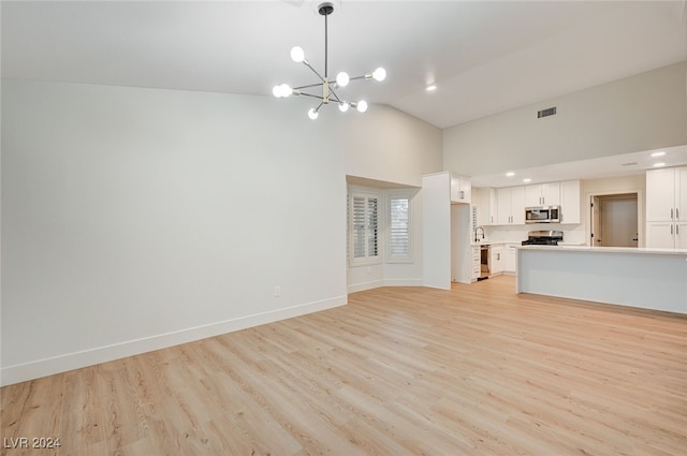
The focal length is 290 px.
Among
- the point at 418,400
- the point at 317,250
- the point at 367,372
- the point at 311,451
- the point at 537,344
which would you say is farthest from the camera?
the point at 317,250

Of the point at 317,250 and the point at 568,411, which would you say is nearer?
the point at 568,411

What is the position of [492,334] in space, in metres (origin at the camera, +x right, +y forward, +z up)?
(1.79, 3.52, -1.28)

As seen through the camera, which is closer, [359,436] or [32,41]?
[359,436]

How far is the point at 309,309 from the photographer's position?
452cm

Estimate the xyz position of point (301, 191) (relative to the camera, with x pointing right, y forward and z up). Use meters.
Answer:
(-0.64, 4.42, 0.55)

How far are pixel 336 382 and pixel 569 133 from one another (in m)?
5.80

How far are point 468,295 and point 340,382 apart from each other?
3880mm

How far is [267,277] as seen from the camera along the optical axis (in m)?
4.09

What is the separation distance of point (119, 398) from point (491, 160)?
692cm

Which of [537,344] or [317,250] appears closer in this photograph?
[537,344]

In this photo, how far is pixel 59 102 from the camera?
2766 mm

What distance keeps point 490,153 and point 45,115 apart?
6938 mm

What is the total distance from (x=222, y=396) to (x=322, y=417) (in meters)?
0.85

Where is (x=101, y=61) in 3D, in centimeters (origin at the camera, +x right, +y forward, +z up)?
(-215, 259, 148)

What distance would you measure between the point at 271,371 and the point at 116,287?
186 centimetres

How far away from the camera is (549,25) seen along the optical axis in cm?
301

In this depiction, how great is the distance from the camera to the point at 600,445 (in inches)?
66.7

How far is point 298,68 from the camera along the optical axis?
127 inches

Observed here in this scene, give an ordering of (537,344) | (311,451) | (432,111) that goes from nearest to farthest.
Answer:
(311,451) → (537,344) → (432,111)

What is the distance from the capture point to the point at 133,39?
93.4 inches

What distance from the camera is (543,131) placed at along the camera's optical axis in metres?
5.54

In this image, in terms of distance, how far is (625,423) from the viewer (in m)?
1.89
